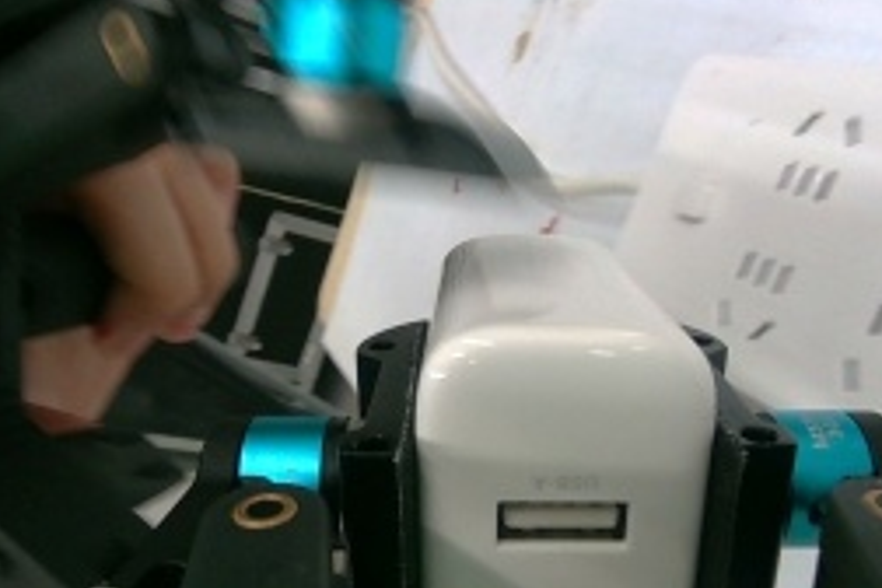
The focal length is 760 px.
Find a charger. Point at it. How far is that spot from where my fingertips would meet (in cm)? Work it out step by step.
Where the fingertips would meet: pixel (514, 383), depth ≈ 11.2 cm
Charger: pixel (565, 411), depth ≈ 7.6 cm
Forward = object depth - fingertip depth = 7.6 - 11.2 = -3.6 cm
Right of the fingertips ≈ 0.2 cm
Down from the fingertips ≈ 0.1 cm
Distance = √(forward² + right² + down²) = √((-3.6)² + 0.2² + 0.1²) = 3.6 cm
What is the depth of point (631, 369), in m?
0.07
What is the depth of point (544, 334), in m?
0.08
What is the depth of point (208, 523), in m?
0.07
